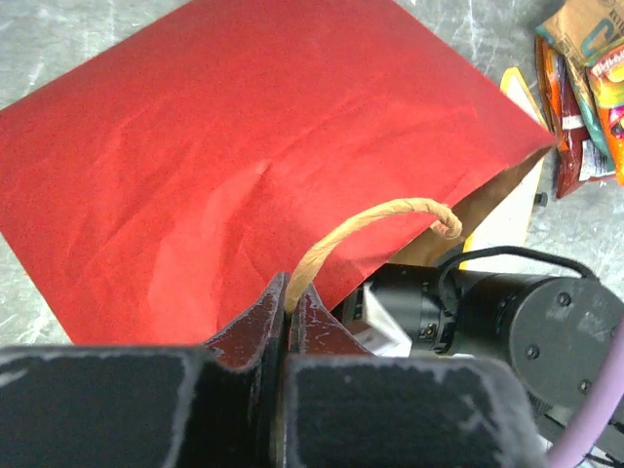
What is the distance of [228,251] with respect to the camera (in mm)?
186

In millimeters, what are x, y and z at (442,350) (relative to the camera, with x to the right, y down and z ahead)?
(82, 71, 236)

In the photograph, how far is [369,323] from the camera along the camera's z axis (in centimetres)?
19.6

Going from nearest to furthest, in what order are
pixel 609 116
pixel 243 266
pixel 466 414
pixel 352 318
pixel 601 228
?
pixel 466 414, pixel 243 266, pixel 352 318, pixel 609 116, pixel 601 228

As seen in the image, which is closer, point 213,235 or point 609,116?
point 213,235

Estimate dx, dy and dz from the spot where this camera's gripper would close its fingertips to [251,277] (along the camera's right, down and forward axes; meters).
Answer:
(-0.029, 0.000, 0.031)

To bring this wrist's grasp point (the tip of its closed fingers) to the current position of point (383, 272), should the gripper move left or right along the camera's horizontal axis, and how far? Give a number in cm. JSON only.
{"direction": "right", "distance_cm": 4.4}

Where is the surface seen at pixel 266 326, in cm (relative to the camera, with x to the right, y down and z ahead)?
(-1.1, 2.2, 9.2)

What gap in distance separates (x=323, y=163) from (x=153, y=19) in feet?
0.974

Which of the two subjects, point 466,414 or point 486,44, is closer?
point 466,414

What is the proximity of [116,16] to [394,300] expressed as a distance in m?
0.365

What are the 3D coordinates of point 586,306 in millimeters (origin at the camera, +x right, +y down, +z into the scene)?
(120, 30, 164)

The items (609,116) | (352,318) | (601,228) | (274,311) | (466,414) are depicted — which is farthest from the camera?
(601,228)

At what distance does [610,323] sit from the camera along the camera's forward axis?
163mm

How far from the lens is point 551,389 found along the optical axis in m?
0.161

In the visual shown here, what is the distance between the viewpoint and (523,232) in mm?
487

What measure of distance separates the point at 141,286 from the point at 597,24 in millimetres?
547

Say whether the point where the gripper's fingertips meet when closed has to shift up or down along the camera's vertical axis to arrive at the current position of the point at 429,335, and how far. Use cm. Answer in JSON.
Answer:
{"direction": "down", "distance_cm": 4.1}

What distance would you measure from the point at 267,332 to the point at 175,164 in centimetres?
14.4

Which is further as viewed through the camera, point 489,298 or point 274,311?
point 489,298

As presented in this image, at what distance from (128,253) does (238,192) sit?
6.5 cm

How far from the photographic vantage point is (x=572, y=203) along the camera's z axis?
1.776 ft

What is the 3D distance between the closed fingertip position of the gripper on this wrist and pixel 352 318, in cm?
6.3

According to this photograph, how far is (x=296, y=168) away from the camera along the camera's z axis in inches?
7.30

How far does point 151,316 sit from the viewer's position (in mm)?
185

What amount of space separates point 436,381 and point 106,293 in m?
0.196

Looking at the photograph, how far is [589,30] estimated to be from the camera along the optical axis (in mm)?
430
